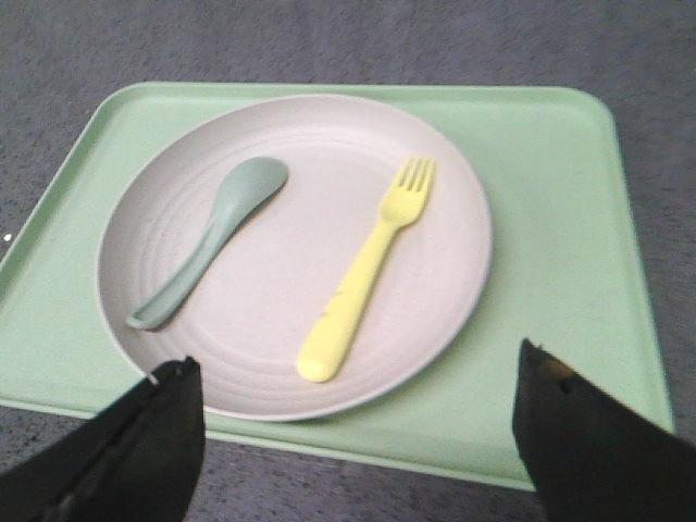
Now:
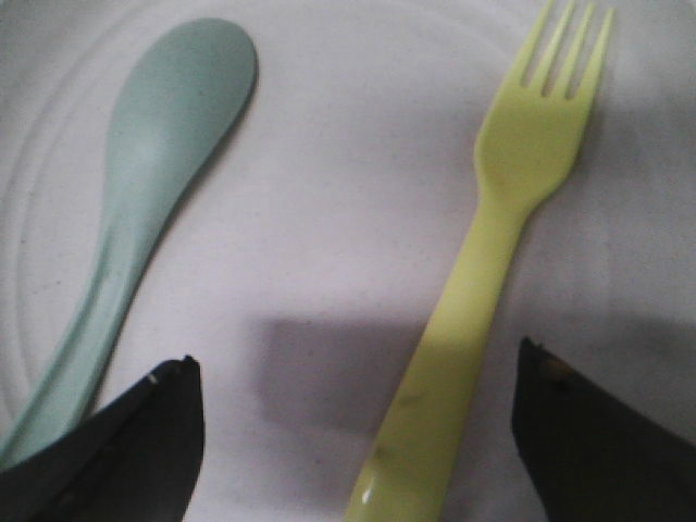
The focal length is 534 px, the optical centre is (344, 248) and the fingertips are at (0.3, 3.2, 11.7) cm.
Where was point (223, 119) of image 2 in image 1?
[270, 188]
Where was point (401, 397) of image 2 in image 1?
[335, 293]
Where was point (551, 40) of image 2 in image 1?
[411, 170]
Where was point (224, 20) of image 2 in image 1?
[275, 159]
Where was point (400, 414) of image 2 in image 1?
[334, 299]
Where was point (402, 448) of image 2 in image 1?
[334, 312]
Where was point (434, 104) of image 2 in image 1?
[364, 192]
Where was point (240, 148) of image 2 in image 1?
[275, 204]
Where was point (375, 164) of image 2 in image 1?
[336, 212]
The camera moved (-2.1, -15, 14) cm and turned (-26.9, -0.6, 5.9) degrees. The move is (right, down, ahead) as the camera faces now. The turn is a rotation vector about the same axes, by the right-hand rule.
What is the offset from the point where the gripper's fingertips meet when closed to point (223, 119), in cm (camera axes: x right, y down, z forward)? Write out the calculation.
Match in image 1: (270, 188)
Lens distortion: small
Without the rotation = (270, 188) rotated by (26.9, 0.6, -5.9) degrees = (241, -92)
Shift in y = -92 - 119 = -211 px
Pixels from centre = -92 - 248 = -340 px
Depth = (focal length * move down - pixels from centre * move ahead) / shift = (534 * (-15) - (-340) * 14) / (-211) = (-8010 - (-4760)) / (-211) = -3250 / (-211) = 15.4 cm
Right of the camera = (x - centre x) * depth / focal length = (223 - 344) * 15.4 / 534 = -3.5 cm
Down from the camera = (y - centre y) * depth / focal length = (119 - 248) * 15.4 / 534 = -3.7 cm
Offset = (right, down, depth) - fingertips = (-3.5, -3.7, 15.4) - (0.3, 3.2, 11.7) = (-3.8, -6.9, 3.7) cm
Between the fingers? no
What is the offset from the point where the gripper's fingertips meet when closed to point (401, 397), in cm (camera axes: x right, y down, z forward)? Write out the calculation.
Match in image 1: (335, 293)
Lens distortion: small
Without the rotation = (335, 293) rotated by (26.9, 0.6, -5.9) degrees = (331, 32)
Shift in y = 32 - 397 = -365 px
Pixels from centre = 32 - 248 = -216 px
Depth = (focal length * move down - pixels from centre * move ahead) / shift = (534 * (-15) - (-216) * 14) / (-365) = (-8010 - (-3024)) / (-365) = -4986 / (-365) = 13.7 cm
Right of the camera = (x - centre x) * depth / focal length = (401 - 344) * 13.7 / 534 = 1.5 cm
Down from the camera = (y - centre y) * depth / focal length = (397 - 248) * 13.7 / 534 = 3.8 cm
Offset = (right, down, depth) - fingertips = (1.5, 3.8, 13.7) - (0.3, 3.2, 11.7) = (1.2, 0.6, 2.0) cm
Between the fingers? no
